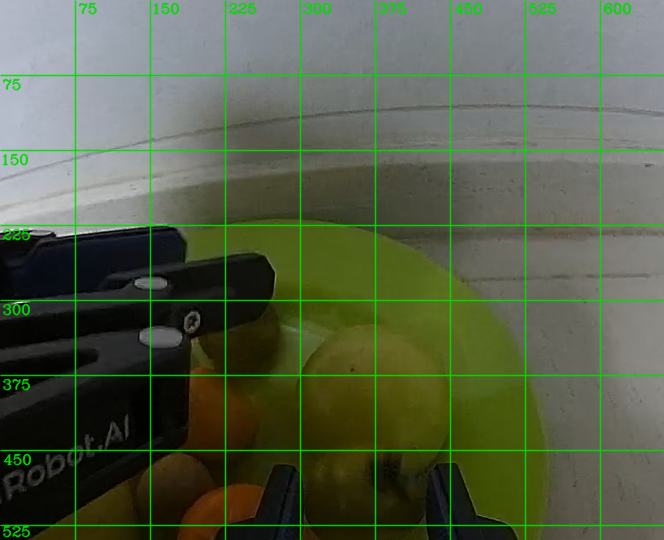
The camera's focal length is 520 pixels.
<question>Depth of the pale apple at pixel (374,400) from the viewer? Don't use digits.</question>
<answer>one hundred thirty-seven millimetres</answer>
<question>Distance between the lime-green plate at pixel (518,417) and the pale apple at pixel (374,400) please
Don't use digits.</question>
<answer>fifty-three millimetres</answer>
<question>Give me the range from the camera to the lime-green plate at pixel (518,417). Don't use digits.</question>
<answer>one hundred fifty-five millimetres</answer>
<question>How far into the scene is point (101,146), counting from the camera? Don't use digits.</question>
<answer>two hundred thirty-six millimetres</answer>
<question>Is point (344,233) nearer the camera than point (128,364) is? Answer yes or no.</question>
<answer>no</answer>
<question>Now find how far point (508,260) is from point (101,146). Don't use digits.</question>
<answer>two hundred three millimetres</answer>
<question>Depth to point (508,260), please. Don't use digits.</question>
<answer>two hundred thirty-one millimetres</answer>
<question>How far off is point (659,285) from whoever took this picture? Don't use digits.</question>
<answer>two hundred eight millimetres</answer>
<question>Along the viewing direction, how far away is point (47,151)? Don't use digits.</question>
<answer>two hundred thirty-seven millimetres</answer>
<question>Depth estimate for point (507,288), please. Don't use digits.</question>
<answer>two hundred nineteen millimetres</answer>
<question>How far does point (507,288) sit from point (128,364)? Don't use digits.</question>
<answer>one hundred eighty-three millimetres</answer>
